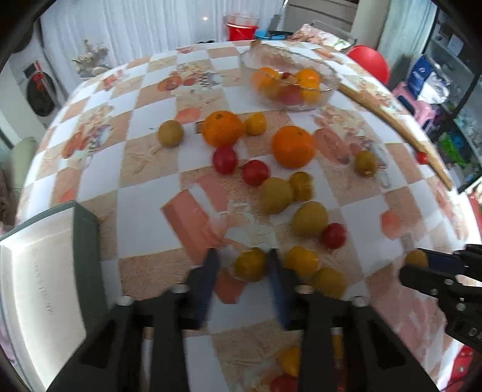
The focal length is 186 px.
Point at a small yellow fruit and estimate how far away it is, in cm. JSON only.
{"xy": [250, 264], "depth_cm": 10.8}
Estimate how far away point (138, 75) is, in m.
0.25
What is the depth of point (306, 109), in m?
0.19
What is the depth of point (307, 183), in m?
0.13
